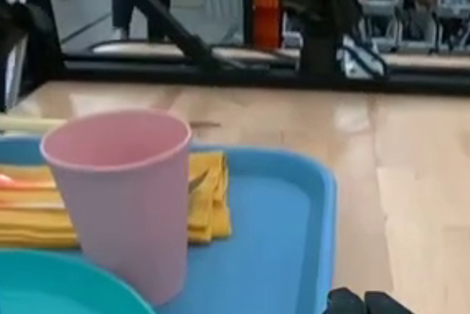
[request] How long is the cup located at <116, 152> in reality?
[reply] 10 centimeters.
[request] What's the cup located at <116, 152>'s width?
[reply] 7 centimeters.
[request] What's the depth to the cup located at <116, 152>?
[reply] 35 centimeters.
